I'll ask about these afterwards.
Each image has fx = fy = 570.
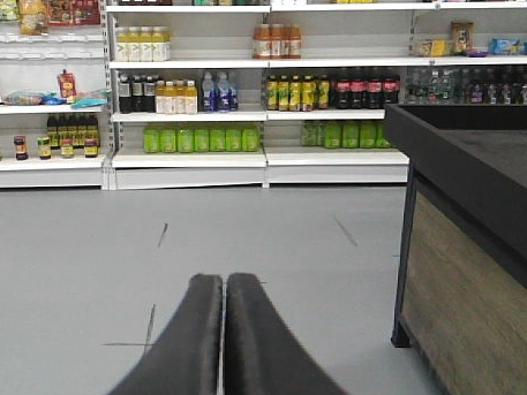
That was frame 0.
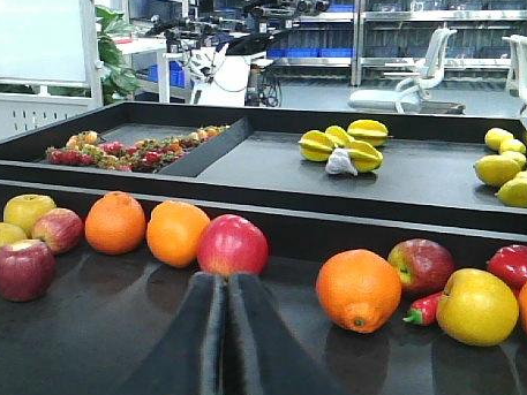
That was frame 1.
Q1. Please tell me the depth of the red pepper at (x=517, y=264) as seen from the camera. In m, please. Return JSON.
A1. {"answer_m": 0.72}

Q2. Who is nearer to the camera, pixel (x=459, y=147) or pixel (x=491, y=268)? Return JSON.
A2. {"answer": "pixel (x=491, y=268)"}

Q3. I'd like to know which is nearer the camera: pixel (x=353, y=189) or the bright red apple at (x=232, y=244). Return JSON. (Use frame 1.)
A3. {"answer": "bright red apple at (x=232, y=244)"}

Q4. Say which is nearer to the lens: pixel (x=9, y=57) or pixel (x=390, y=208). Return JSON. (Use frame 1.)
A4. {"answer": "pixel (x=390, y=208)"}

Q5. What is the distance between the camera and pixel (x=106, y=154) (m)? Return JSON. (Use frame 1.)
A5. {"answer_m": 1.34}

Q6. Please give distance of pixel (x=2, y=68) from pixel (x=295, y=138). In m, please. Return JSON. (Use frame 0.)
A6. {"answer_m": 1.82}

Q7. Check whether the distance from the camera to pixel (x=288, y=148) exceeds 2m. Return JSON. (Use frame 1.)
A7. {"answer": false}

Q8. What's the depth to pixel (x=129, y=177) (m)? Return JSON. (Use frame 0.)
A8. {"answer_m": 3.17}

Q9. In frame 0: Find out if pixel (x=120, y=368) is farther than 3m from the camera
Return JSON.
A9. {"answer": false}

